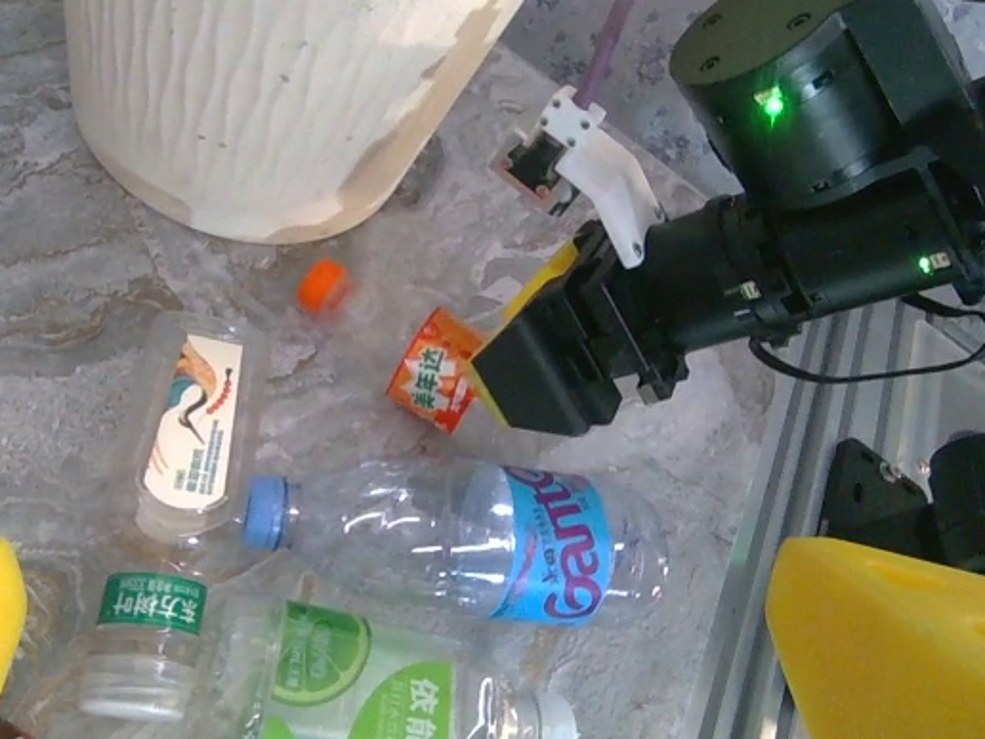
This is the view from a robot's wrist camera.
**Question:** Give me the longest visible dimension of the blue-capped bottle.
Options: 23 in | 5 in | 8 in | 13 in
**Answer:** 8 in

**Question:** I need the width of the blue-capped bottle.
Options: 2 in | 3 in
**Answer:** 3 in

**Question:** Work out how far the blue-capped bottle is from the camera's viewpoint.
Options: 13 in | 8 in | 3 in | 5 in
**Answer:** 13 in

